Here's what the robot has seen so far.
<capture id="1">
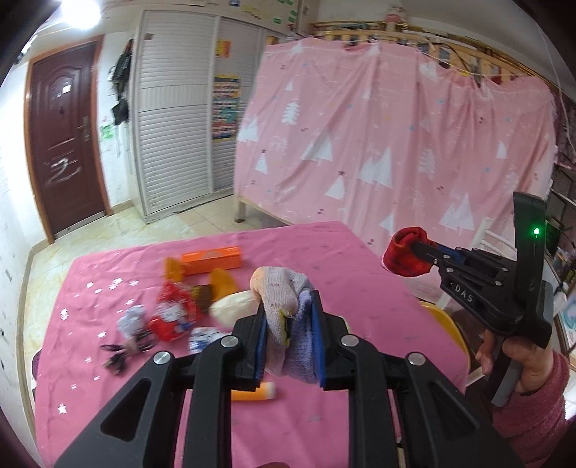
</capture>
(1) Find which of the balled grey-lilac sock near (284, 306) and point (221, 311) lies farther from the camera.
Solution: It would be point (221, 311).
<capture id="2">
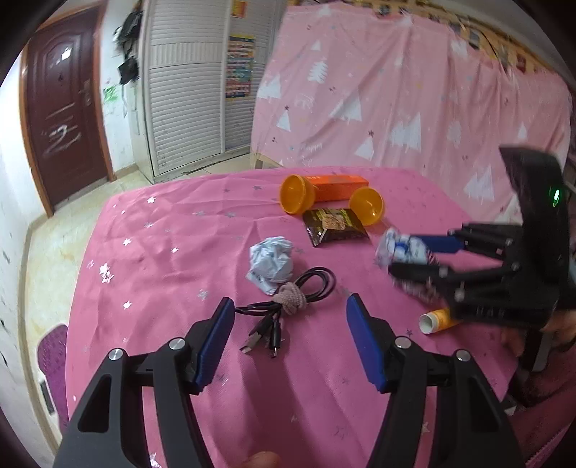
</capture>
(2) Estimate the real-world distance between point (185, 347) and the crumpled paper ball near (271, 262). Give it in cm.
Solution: Close to 9.3 cm.
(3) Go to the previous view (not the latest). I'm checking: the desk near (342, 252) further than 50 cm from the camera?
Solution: No.
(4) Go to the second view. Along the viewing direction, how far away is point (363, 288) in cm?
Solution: Looks like 17.2 cm.
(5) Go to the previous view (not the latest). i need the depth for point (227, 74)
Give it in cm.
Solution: I'd say 162.6 cm.
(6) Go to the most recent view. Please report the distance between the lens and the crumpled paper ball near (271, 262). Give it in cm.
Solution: The crumpled paper ball near (271, 262) sits about 15.4 cm away.
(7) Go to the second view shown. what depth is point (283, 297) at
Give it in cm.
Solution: I'd say 14.1 cm.
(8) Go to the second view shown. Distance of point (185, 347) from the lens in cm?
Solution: Depth: 6.8 cm.
